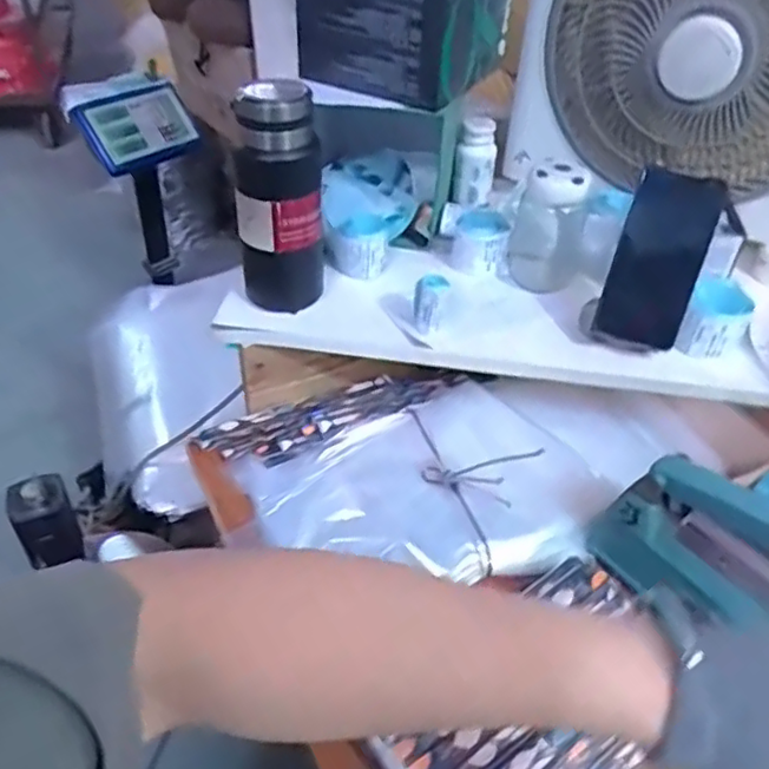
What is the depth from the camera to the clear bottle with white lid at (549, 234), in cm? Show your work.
Edges: (558, 161), (537, 293)
True size across the view ≈ 14.3 cm
Size in the image = √((558 - 537)² + (293 - 161)²) = 134 px
Focal length ≈ 720 px
Depth = focal length × true size / size in the image = 720 × 14.3 / 134 = 76.8 cm
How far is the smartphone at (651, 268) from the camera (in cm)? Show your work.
Edges: (688, 176), (628, 345)
True size across the view ≈ 17.0 cm
Size in the image = √((688 - 628)² + (345 - 176)²) = 179 px
Depth = focal length × true size / size in the image = 720 × 17.0 / 179 = 68.4 cm
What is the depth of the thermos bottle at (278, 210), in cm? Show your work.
Edges: (275, 79), (282, 313)
True size across the view ≈ 23.0 cm
Size in the image = √((282 - 275)² + (313 - 79)²) = 234 px
Depth = focal length × true size / size in the image = 720 × 23.0 / 234 = 70.8 cm
